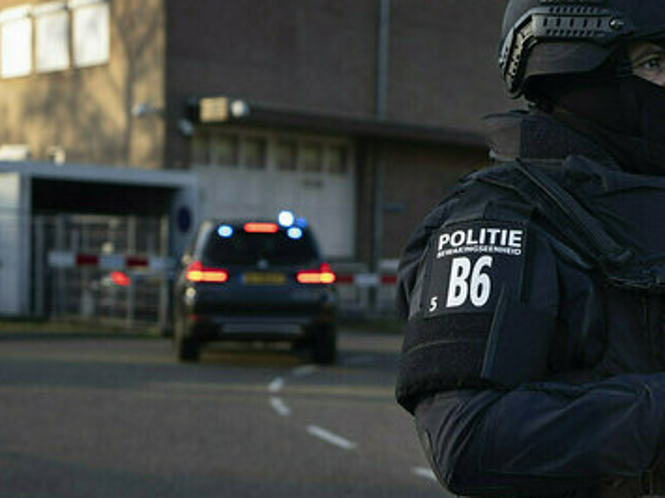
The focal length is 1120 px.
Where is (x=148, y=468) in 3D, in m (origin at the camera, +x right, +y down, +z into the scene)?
(-1.16, 1.40, 7.23)

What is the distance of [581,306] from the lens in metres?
1.93

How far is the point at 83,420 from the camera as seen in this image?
9.10 meters

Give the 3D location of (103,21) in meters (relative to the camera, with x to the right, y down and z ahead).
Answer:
(-5.26, -5.27, 26.48)

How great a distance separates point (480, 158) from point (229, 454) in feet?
81.0

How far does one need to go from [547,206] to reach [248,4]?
2496 centimetres

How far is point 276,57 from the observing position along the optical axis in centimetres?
2674

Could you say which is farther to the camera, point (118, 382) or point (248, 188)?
point (248, 188)

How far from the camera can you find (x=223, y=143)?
87.0 ft

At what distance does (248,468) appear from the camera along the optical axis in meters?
7.28

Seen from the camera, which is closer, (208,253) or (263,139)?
(208,253)

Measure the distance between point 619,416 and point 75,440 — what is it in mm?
6881

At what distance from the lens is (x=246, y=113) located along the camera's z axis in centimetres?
2374

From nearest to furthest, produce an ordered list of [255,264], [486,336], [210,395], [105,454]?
[486,336], [105,454], [210,395], [255,264]

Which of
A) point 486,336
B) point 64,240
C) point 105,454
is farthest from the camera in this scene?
point 64,240

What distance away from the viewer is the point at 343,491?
6680mm

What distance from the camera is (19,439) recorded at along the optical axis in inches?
323

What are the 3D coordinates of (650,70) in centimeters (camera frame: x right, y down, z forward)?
(63, -35, 216)

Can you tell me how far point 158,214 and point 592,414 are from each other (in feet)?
77.5

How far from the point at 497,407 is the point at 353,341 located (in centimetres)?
1640

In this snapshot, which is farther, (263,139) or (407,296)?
(263,139)

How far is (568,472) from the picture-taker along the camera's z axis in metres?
1.80

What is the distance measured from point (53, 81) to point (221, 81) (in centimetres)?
477
